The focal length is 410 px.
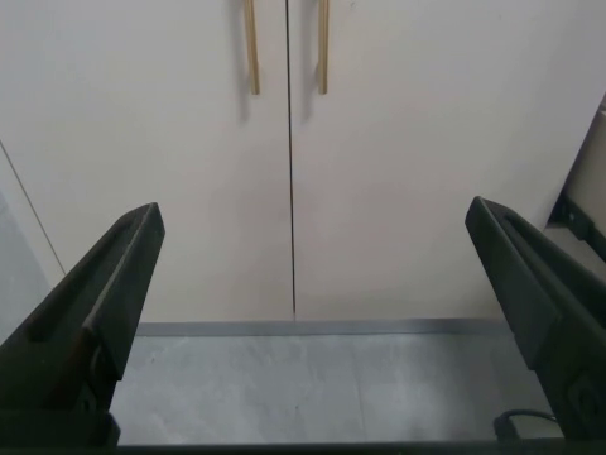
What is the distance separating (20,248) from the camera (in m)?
0.627

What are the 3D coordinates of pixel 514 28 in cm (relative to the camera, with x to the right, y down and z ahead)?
(24.3, -22.9, 47.7)

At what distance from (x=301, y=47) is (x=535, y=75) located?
29.1 centimetres

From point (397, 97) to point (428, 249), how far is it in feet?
0.880

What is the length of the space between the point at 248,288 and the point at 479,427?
47.2 centimetres

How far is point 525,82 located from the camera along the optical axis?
51.6cm

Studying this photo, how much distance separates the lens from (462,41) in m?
0.484

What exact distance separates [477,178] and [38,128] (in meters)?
0.613

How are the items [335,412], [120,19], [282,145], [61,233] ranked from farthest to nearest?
[335,412] → [61,233] → [282,145] → [120,19]

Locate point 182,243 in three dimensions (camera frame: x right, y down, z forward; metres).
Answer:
(-0.195, 0.026, 0.653)

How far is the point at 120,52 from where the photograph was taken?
477mm

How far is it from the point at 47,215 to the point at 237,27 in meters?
0.411

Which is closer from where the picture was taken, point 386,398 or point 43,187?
point 43,187

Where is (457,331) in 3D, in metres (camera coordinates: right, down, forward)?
(0.325, 0.220, 0.869)

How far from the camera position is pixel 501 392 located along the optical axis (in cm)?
76.6

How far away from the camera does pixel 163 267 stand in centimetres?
68.0

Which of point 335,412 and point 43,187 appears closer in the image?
point 43,187

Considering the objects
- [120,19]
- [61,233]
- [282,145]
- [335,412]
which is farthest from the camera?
[335,412]

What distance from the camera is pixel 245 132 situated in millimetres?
545

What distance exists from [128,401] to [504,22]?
83.7 cm

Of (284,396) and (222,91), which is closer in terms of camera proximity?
(222,91)

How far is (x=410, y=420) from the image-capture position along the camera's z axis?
0.726 metres

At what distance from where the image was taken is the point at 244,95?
51.4cm
